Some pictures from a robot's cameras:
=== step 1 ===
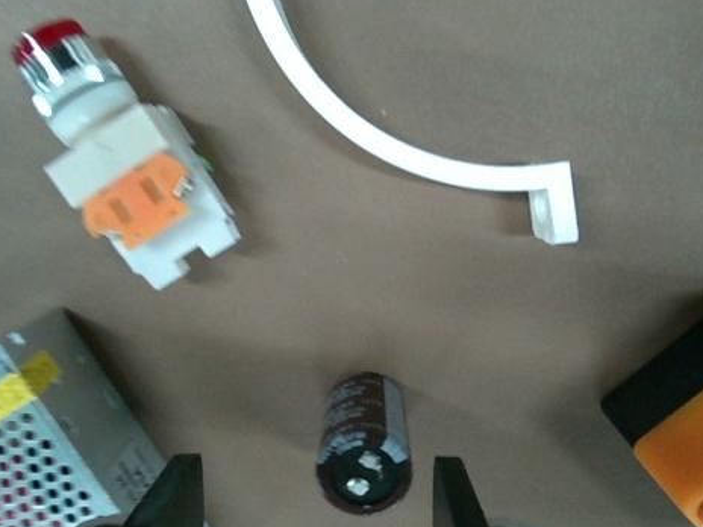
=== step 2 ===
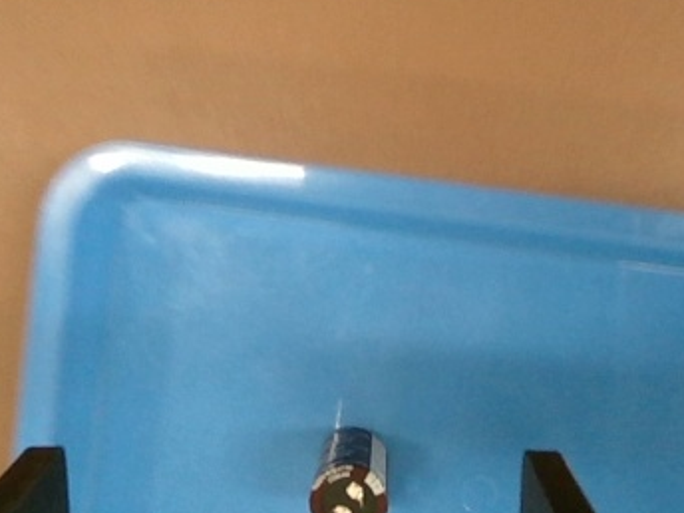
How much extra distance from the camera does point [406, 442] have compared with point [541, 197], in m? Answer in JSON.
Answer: {"answer_m": 0.044}
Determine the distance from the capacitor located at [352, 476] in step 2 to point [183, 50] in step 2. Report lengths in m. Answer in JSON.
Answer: {"answer_m": 0.187}
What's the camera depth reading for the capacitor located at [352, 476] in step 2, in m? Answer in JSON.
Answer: {"answer_m": 0.293}
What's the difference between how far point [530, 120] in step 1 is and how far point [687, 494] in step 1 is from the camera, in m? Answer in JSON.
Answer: {"answer_m": 0.034}
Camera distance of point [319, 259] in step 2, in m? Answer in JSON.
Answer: {"answer_m": 0.332}
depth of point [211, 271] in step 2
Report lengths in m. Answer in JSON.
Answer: {"answer_m": 0.334}
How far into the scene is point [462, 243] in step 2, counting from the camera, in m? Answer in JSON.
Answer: {"answer_m": 0.329}
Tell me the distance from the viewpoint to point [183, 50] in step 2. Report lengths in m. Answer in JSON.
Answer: {"answer_m": 0.326}
